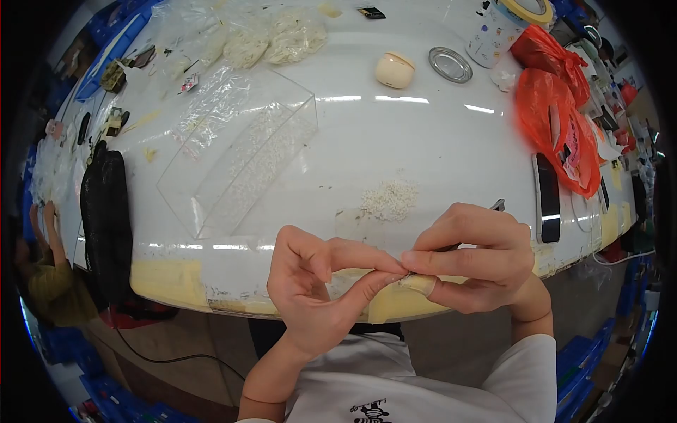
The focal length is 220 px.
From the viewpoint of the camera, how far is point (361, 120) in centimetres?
25.1

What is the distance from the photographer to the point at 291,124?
24.5 centimetres

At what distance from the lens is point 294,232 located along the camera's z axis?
0.119 metres

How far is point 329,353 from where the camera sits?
30.8 cm

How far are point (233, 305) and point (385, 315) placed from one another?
7.29 inches

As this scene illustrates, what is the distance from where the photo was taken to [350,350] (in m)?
0.317

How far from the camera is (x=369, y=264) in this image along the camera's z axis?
0.136 metres

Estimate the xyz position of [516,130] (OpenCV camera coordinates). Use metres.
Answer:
(0.294, -0.138, 0.249)

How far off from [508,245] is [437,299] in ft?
0.188

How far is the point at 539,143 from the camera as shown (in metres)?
0.218

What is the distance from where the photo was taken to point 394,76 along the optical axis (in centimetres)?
24.1

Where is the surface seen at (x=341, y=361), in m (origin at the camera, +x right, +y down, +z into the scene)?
(0.003, 0.244, 0.294)

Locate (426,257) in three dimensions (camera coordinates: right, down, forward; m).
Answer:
(0.054, 0.027, 0.125)

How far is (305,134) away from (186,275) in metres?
0.240

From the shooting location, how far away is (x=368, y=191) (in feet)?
0.788
